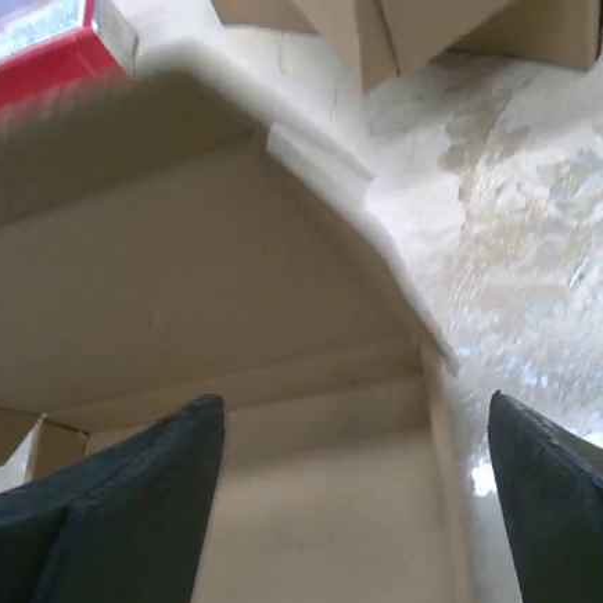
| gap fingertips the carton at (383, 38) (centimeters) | 14.9 |
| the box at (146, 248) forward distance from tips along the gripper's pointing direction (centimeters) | 3.3 |
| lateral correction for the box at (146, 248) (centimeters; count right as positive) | -5.7 |
